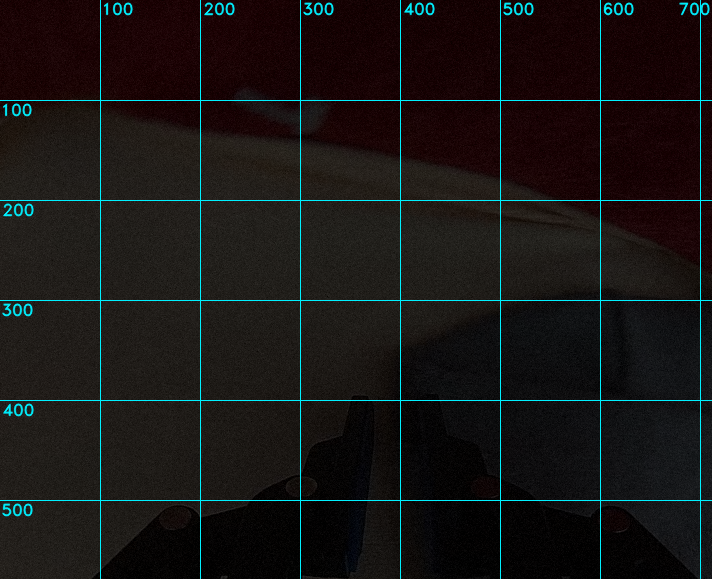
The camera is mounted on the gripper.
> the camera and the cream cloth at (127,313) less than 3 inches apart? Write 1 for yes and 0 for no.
0
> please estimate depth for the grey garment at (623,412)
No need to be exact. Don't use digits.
seven inches
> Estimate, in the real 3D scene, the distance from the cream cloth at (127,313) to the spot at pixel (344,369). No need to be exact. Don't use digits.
four inches
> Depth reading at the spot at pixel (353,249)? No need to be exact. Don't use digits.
seven inches
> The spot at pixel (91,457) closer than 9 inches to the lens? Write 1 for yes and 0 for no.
1
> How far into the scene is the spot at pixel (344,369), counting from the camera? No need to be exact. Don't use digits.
six inches
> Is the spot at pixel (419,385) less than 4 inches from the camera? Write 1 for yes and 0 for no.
0
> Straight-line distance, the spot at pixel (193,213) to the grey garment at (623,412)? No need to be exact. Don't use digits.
nine inches
